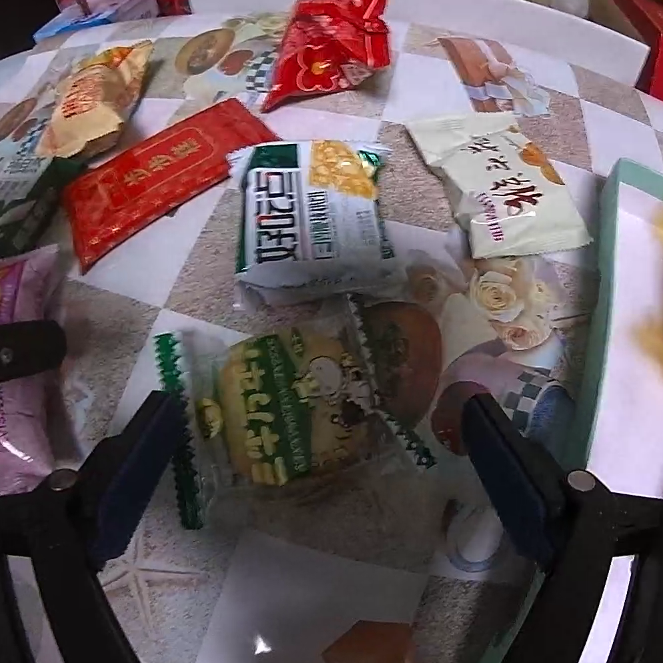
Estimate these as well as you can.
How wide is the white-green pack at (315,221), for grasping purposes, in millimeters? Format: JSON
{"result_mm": 50}
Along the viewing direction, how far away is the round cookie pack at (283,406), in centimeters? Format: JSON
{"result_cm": 11.9}
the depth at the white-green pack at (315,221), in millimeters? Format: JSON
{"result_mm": 143}
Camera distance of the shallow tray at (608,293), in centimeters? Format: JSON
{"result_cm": 11.8}
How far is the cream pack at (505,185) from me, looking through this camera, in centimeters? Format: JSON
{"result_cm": 15.6}
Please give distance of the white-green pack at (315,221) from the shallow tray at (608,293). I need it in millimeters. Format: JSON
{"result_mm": 109}
